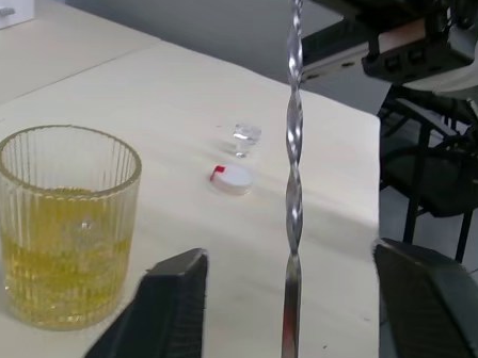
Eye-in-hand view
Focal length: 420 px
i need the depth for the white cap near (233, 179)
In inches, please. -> 16.1 inches
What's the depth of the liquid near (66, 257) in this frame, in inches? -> 8.4 inches
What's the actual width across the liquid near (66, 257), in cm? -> 6.4 centimetres
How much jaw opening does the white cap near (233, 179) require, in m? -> 0.039 metres
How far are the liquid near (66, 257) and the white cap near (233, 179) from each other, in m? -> 0.216 metres
